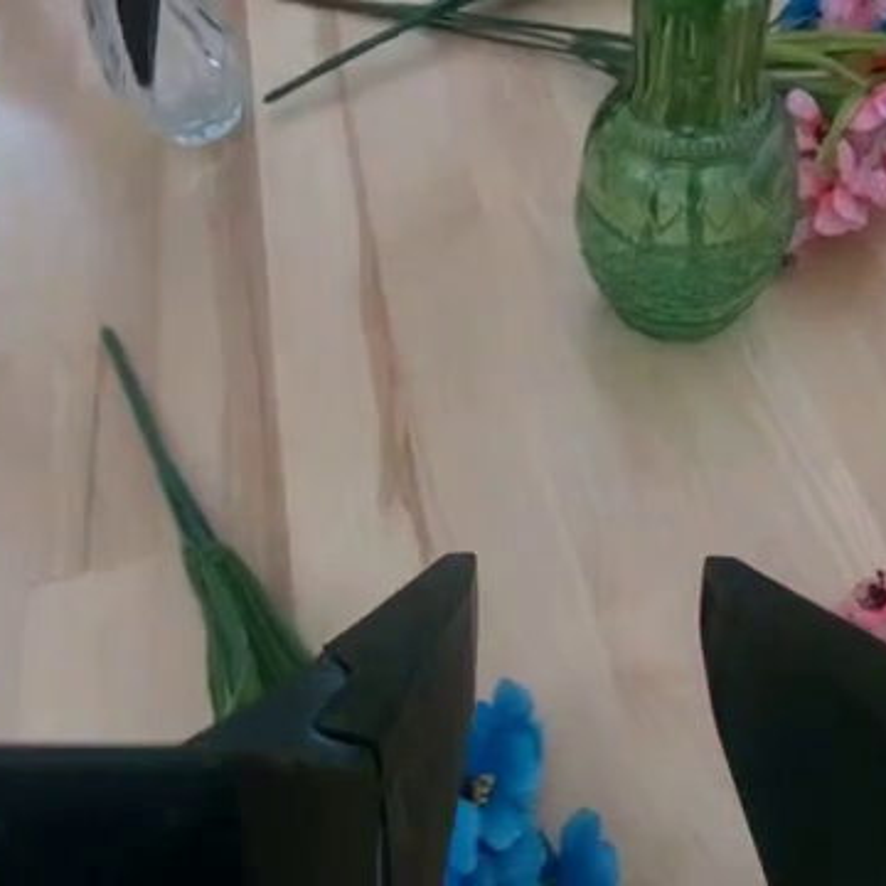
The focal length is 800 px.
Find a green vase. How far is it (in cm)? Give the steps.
Location: (690, 210)
Edge pixels: (582, 169), (793, 169)
Span in pixels = 793 - 582 = 211 px
Actual span ≈ 6.3 cm
Depth = focal length × actual span / span in pixels = 800 × 6.3 / 211 = 23.9 cm
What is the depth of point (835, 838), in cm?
7.0
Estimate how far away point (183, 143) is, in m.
0.380
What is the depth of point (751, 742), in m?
0.088
